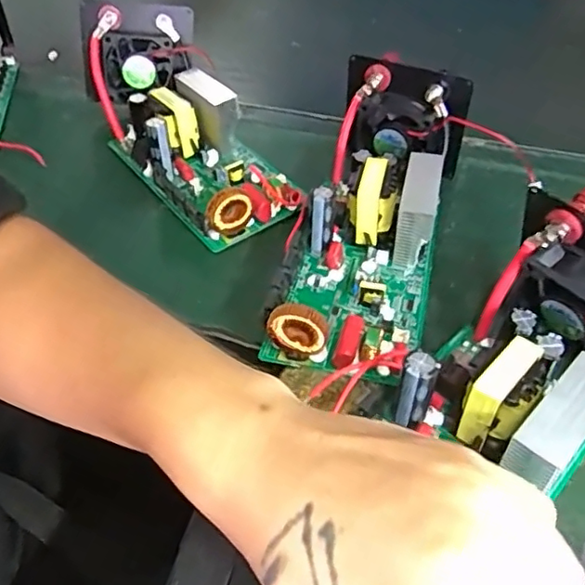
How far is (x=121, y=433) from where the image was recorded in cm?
24.1

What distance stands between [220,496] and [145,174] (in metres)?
0.36

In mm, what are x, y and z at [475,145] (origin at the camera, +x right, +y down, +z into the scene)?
(166, -133, 530)

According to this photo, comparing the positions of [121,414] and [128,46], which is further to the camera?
[128,46]

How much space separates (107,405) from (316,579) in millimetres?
114

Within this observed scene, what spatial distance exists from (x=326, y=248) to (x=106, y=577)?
0.893 ft

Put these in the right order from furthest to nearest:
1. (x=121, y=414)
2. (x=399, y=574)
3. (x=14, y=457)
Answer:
1. (x=14, y=457)
2. (x=121, y=414)
3. (x=399, y=574)

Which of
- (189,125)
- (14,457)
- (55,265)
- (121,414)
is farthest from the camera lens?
(189,125)

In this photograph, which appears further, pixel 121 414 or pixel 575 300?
pixel 575 300

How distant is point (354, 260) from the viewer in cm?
42.2

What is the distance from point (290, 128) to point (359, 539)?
447mm

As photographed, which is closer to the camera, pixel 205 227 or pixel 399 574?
pixel 399 574

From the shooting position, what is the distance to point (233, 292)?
0.42 meters

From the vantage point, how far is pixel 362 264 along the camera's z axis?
1.357ft

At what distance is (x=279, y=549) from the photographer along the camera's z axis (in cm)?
18.2

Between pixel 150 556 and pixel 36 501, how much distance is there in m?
0.10

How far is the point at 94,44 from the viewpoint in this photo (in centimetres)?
52.1

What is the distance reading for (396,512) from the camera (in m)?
0.17

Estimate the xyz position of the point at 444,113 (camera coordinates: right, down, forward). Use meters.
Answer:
(0.114, -0.134, 0.441)

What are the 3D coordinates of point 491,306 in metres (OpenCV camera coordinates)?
(0.120, 0.009, 0.354)

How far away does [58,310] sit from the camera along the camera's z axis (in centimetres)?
27.4

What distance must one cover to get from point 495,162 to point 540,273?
0.23m

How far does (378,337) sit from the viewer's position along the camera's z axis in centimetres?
34.7
